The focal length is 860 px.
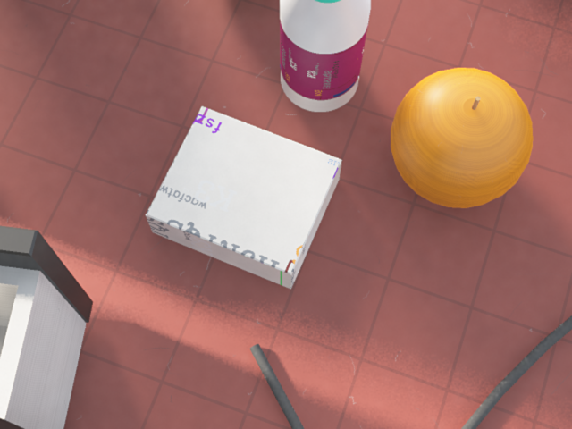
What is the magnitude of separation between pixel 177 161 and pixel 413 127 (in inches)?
5.28

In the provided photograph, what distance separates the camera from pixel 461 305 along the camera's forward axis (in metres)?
0.490

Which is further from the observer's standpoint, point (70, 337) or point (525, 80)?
point (525, 80)

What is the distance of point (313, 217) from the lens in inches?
18.79

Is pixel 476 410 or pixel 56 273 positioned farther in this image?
pixel 476 410

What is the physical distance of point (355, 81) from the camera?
1.711 ft

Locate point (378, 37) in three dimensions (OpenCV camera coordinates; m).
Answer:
(0.060, -0.114, 0.554)

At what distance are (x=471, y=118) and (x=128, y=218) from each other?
20.6 centimetres

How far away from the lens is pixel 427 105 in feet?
1.512

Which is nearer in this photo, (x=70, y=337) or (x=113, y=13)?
(x=70, y=337)

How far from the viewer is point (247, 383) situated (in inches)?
18.64

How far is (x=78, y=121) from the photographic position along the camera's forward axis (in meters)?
0.531

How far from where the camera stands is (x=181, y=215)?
1.567 ft

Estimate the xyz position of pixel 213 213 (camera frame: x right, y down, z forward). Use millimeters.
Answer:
(-41, -1, 478)

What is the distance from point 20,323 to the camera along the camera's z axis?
377 mm

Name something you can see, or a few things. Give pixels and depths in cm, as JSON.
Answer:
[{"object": "box", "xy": [245, 197], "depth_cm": 48.2}]

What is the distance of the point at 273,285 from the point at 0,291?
158 millimetres

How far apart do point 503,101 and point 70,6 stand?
287mm
